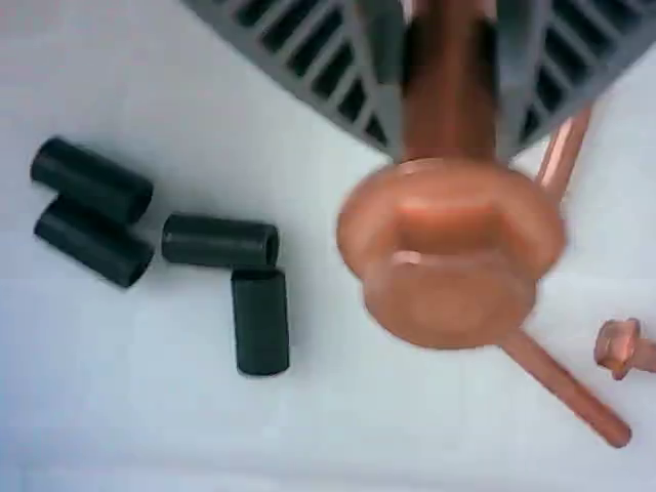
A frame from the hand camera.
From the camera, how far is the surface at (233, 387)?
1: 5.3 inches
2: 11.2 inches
2
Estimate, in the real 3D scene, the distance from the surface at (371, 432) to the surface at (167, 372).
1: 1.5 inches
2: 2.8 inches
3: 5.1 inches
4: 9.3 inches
3
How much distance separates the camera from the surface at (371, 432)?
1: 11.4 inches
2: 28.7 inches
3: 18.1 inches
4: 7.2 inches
1
